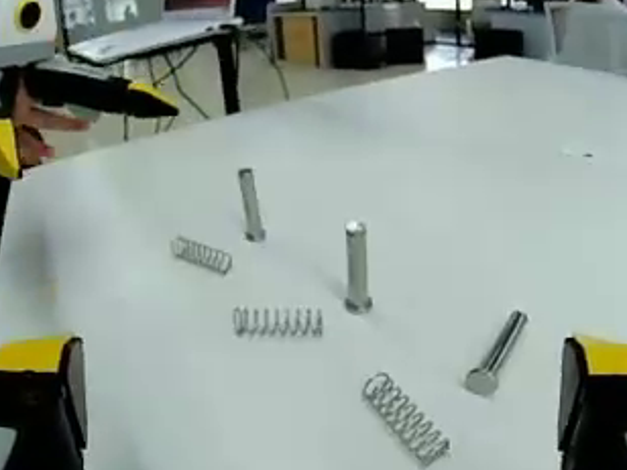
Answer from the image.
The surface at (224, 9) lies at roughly 64 cm from the camera.
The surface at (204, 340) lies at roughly 25 cm from the camera.
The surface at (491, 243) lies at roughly 31 cm from the camera.
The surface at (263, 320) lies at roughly 26 cm from the camera.
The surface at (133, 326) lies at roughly 26 cm from the camera.
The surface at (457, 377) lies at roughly 21 cm from the camera.
